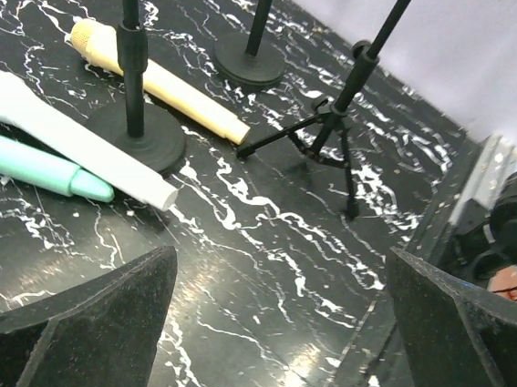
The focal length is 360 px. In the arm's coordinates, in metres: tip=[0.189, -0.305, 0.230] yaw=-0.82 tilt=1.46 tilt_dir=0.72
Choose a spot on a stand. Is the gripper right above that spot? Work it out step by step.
Stand: at (142, 129)
Spot straight below the gripper: (206, 356)
Gap right in the image ≈ -0.101 m
Gap up in the image ≈ 0.214 m
Image right, in the arm's axes = (cos(yaw), sin(yaw)) = (cos(-0.82), sin(-0.82)) = (0.682, -0.731)
Image up, in the arm's axes = (-sin(yaw), cos(yaw)) = (0.731, 0.682)
Move = gap right × image right + gap up × image up = -0.101 × (0.682, -0.731) + 0.214 × (0.731, 0.682) = (0.088, 0.220) m
Target = tip + move = (0.189, -0.305) + (0.088, 0.220) = (0.277, -0.085) m
Distance to move = √(0.088² + 0.220²) = 0.237 m
Lined up (within 0.02 m)? 0.237 ≥ 0.02, so no
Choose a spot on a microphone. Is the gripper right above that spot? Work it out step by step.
Microphone: at (94, 41)
Spot straight below the gripper: (206, 356)
Gap right in the image ≈ -0.177 m
Gap up in the image ≈ 0.317 m
Image right, in the arm's axes = (cos(yaw), sin(yaw)) = (cos(-0.82), sin(-0.82)) = (0.682, -0.731)
Image up, in the arm's axes = (-sin(yaw), cos(yaw)) = (0.731, 0.682)
Move = gap right × image right + gap up × image up = -0.177 × (0.682, -0.731) + 0.317 × (0.731, 0.682) = (0.111, 0.346) m
Target = tip + move = (0.189, -0.305) + (0.111, 0.346) = (0.300, 0.041) m
Distance to move = √(0.111² + 0.346²) = 0.363 m
Lined up (within 0.02 m)? 0.363 ≥ 0.02, so no
